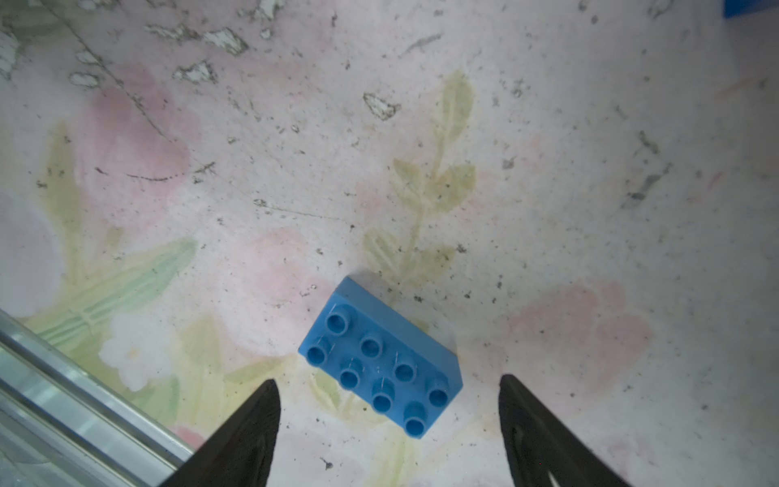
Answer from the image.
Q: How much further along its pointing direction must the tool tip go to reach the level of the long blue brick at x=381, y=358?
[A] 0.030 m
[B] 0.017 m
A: B
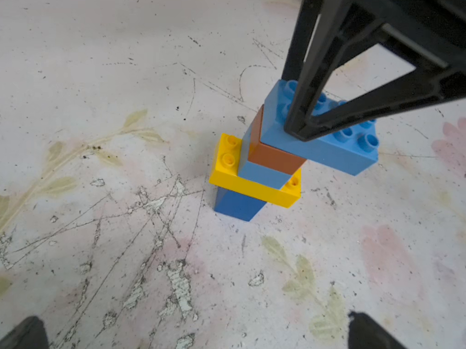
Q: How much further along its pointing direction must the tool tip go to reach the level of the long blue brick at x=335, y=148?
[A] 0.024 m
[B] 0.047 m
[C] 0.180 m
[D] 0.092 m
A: D
